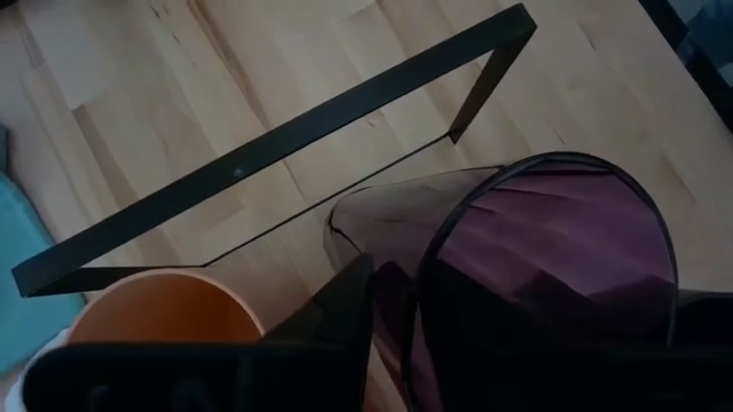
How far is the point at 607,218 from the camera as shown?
126 millimetres

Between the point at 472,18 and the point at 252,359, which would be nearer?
the point at 252,359

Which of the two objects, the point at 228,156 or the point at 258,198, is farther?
the point at 258,198

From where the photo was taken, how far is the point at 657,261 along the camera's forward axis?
0.407 feet

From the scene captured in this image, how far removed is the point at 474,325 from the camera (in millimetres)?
66

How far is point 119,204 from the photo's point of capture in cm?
30.8

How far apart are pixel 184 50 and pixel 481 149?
27.1 centimetres

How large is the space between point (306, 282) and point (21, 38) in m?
0.334

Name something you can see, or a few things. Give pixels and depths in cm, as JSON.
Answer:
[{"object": "orange cup", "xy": [160, 309], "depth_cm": 16.3}]

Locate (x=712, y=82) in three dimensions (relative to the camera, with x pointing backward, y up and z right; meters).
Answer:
(-0.311, 0.107, 0.291)

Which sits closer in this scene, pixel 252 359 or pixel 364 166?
pixel 252 359

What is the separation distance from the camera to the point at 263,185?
12.11 inches

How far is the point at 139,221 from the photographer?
12.7 cm

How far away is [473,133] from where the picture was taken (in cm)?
31.1

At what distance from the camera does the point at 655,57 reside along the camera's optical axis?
31.6 cm

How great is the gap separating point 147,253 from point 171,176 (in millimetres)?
66

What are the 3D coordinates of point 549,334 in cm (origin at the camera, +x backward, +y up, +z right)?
(-6.1, -2.1, 3.0)

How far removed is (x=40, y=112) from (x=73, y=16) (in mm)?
92
